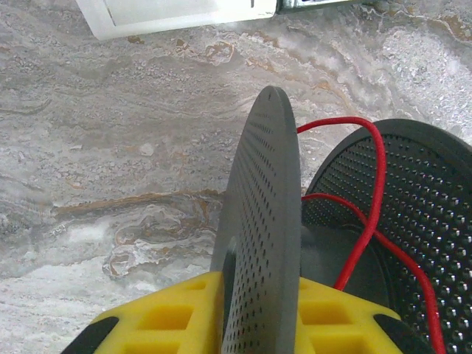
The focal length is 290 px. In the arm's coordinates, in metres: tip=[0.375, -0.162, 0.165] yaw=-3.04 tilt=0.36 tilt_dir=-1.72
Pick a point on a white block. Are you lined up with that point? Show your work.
White block: pixel (184, 10)
Going straight down, the gripper lands at: (226, 201)
Offset right in the image: about -0.027 m
Offset up in the image: about 0.131 m
Image right, in the arm's axes = (cos(yaw), sin(yaw)) = (cos(-3.04), sin(-3.04)) = (-0.995, -0.101)
Image up, in the arm's axes = (-sin(yaw), cos(yaw)) = (0.101, -0.995)
Move = offset right * image right + offset up * image up = -0.027 * (-0.995, -0.101) + 0.131 * (0.101, -0.995) = (0.040, -0.128) m
New position = tip + move = (0.375, -0.162) + (0.040, -0.128) = (0.415, -0.290) m
Distance to move = sqrt(0.040^2 + (-0.128)^2) = 0.134 m
Lined up (within 0.02 m)? 0.134 >= 0.02, so no
